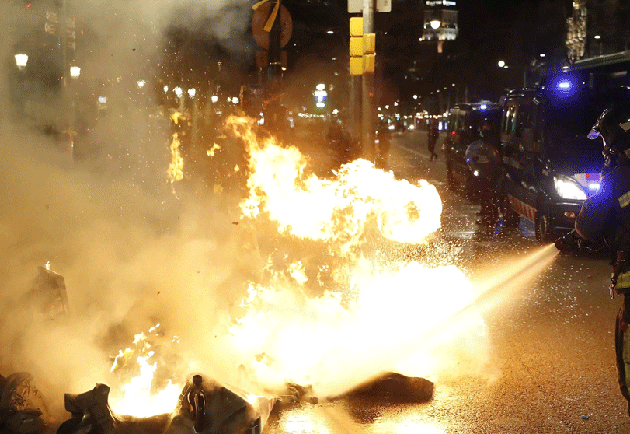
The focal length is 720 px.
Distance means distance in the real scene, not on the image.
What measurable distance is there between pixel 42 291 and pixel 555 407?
3.66 m

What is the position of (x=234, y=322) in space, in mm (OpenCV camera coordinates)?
(-604, 793, 5435)

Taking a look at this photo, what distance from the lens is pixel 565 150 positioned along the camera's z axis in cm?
1018

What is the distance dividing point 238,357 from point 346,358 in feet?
2.65

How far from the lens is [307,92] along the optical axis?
34363mm

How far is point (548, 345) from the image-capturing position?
20.5 feet

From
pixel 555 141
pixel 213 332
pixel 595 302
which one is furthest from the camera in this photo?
pixel 555 141

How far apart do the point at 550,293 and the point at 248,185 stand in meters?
3.79

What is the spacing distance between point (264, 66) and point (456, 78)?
174 feet

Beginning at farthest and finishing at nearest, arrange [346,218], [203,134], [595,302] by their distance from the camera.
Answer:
1. [203,134]
2. [595,302]
3. [346,218]

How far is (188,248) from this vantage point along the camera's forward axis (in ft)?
19.4

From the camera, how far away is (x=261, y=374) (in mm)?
5077

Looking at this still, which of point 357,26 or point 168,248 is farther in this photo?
point 357,26

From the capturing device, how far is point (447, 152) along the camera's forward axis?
19.2 metres

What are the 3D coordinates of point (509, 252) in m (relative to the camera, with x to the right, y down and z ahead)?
(2.82, 0.51, 10.64)

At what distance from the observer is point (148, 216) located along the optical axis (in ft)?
22.4

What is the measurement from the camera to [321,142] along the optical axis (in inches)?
652

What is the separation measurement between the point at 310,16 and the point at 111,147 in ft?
79.4

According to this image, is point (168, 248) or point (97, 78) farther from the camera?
point (97, 78)

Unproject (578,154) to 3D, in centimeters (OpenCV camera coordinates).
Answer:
(362, -86, 1007)

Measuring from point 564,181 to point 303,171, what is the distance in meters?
4.66

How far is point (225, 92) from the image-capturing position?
49.0 ft

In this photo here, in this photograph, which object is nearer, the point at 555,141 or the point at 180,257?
the point at 180,257
